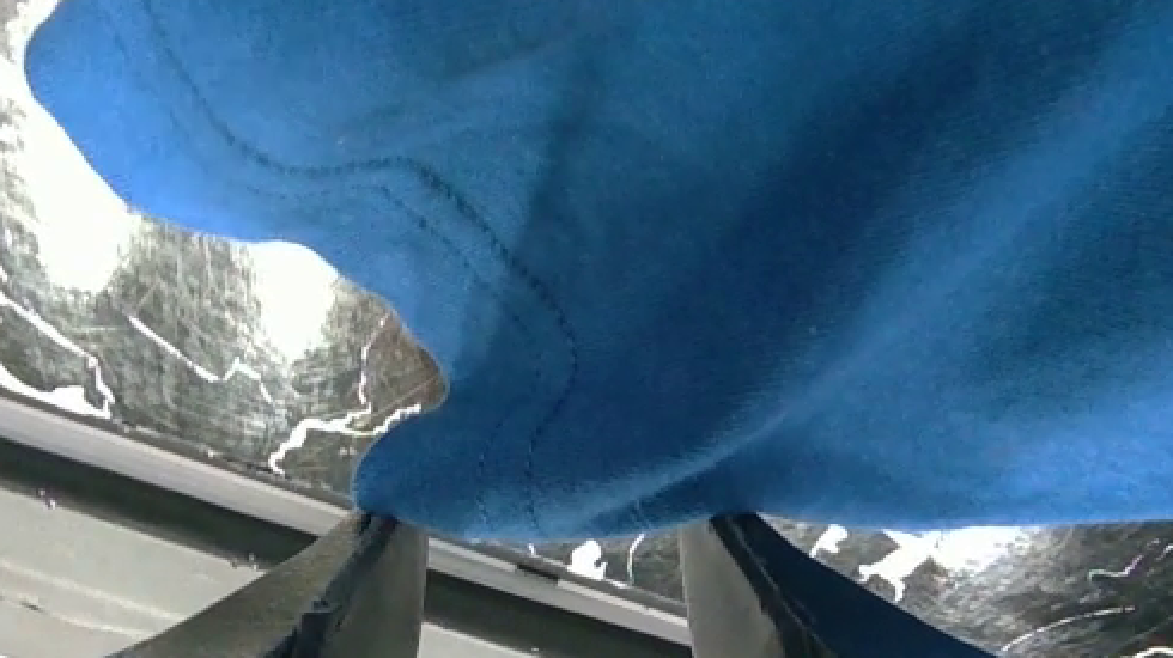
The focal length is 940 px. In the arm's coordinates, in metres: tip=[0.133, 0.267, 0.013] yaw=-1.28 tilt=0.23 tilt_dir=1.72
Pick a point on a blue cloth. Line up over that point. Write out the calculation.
Blue cloth: at (822, 156)
Where the gripper would land: (561, 463)
Gap right in the image ≈ 0.030 m
Gap up in the image ≈ 0.066 m
Image right, in the arm's axes = (cos(yaw), sin(yaw)) = (cos(-1.28), sin(-1.28)) = (0.287, -0.958)
Image up, in the arm's axes = (-sin(yaw), cos(yaw)) = (0.958, 0.287)
Move = gap right × image right + gap up × image up = 0.030 × (0.287, -0.958) + 0.066 × (0.958, 0.287) = (0.072, -0.010) m
New position = tip + move = (0.133, 0.267) + (0.072, -0.010) = (0.205, 0.257) m
Distance to move = √(0.072² + (-0.010)²) = 0.073 m
Already lined up (within 0.02 m)? 0.073 ≥ 0.02, so no
